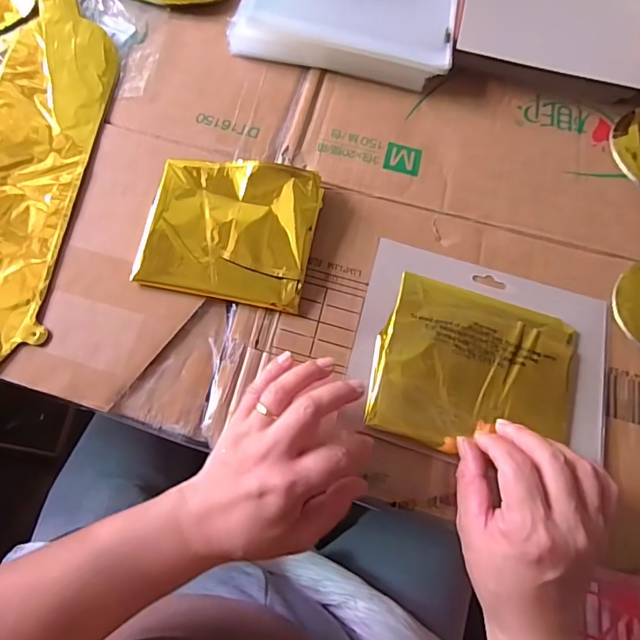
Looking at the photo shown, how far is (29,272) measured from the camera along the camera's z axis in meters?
0.381

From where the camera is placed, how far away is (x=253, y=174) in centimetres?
40.8

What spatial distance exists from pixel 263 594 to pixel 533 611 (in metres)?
0.232

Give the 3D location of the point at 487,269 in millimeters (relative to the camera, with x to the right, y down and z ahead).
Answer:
(143, -46, 429)

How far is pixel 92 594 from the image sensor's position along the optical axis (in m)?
0.289

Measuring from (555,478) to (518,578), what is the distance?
2.46 inches

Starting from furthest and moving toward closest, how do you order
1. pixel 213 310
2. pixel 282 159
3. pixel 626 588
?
pixel 626 588
pixel 282 159
pixel 213 310

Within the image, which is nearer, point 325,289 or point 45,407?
point 325,289

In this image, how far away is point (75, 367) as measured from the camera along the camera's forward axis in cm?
36.4

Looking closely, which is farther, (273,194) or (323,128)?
(323,128)

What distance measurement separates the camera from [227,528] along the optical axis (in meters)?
0.306

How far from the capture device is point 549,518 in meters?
0.305

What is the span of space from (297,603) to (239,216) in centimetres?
35.2

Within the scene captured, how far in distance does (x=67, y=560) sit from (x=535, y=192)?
47.6 cm

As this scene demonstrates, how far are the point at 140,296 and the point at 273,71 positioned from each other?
281 mm

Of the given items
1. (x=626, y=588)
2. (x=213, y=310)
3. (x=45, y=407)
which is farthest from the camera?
(x=45, y=407)

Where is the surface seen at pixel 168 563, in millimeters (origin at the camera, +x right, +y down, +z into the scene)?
(-96, 151, 303)

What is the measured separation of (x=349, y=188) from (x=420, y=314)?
13.6cm

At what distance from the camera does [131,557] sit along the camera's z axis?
0.296 meters

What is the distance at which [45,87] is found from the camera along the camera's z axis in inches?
17.07

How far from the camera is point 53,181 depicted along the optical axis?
0.409 metres

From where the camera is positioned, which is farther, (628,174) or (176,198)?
(628,174)

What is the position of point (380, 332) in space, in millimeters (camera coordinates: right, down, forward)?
(47, 8, 395)
